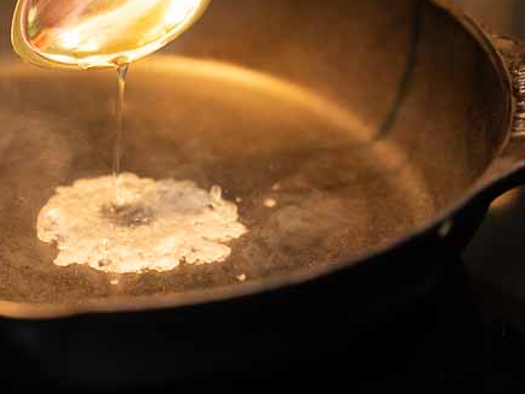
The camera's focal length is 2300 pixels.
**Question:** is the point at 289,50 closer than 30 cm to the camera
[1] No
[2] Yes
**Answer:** [1]

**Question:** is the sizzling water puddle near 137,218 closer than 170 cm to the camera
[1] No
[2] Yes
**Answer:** [2]

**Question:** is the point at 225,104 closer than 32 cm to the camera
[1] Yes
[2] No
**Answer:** [2]

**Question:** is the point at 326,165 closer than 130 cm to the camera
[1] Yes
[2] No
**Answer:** [1]

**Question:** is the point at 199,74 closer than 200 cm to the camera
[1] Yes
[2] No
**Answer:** [1]

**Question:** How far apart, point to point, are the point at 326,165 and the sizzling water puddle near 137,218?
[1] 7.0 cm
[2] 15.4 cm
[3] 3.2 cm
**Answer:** [1]

